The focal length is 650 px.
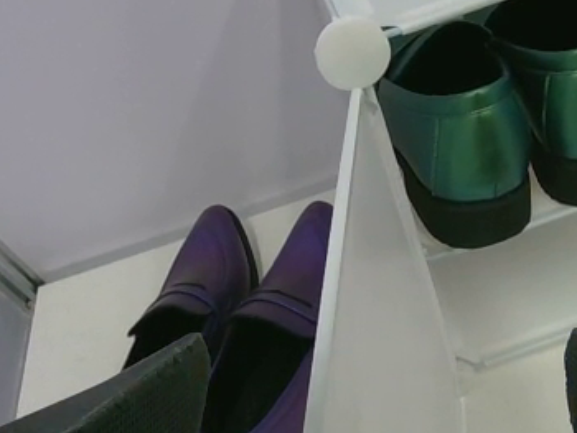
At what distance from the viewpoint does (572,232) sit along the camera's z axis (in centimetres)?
57.6

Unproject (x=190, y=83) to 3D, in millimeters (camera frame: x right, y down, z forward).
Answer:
(-95, -132, 675)

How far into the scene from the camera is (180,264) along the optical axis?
2.108 ft

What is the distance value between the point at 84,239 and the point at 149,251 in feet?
0.249

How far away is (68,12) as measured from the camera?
62.0cm

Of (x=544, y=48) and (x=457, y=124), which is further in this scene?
(x=544, y=48)

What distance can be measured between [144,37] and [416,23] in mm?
380

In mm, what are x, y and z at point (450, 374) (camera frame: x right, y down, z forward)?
(125, 122, 481)

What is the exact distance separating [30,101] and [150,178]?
0.460 ft

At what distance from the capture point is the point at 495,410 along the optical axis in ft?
1.618

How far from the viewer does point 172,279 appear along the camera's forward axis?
2.049ft

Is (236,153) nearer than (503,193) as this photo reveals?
No

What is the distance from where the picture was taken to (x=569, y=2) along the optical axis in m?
0.446

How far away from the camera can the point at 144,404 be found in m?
0.113

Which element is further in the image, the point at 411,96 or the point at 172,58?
the point at 172,58

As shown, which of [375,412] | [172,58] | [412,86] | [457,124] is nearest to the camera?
[375,412]

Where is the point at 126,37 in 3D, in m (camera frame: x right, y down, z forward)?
(-0.147, -0.165, 0.640)

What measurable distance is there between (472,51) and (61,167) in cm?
46.9

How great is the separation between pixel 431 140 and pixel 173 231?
0.466 m

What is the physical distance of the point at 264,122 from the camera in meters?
0.713

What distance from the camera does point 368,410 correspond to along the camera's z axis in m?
0.262

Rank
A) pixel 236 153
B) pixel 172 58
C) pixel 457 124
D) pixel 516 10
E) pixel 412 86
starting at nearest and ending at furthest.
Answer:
pixel 457 124, pixel 412 86, pixel 516 10, pixel 172 58, pixel 236 153

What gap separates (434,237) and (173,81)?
0.353m
